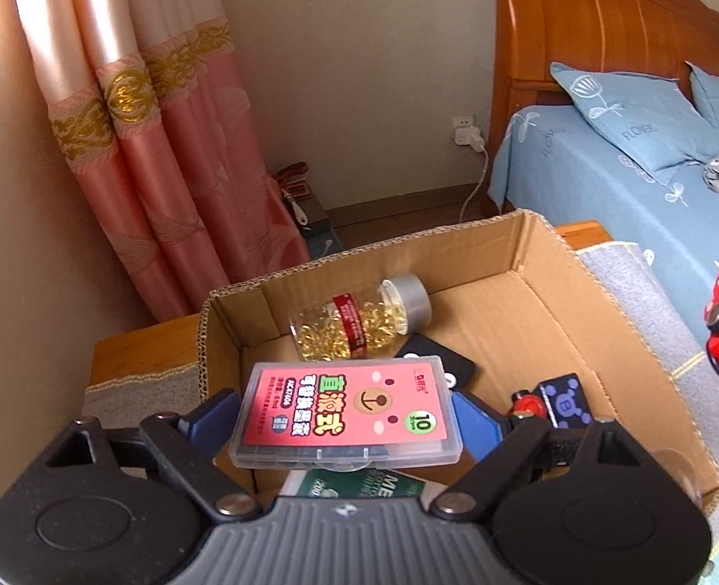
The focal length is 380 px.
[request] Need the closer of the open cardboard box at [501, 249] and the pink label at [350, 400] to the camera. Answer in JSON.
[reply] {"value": "pink label"}
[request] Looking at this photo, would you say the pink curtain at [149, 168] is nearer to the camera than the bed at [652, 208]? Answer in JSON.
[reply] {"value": true}
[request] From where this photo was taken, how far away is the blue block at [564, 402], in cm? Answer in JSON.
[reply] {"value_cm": 18.6}
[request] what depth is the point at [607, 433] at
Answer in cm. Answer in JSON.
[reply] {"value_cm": 7.9}
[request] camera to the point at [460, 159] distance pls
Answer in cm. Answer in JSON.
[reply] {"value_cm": 120.4}
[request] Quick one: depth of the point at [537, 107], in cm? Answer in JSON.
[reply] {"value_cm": 87.1}
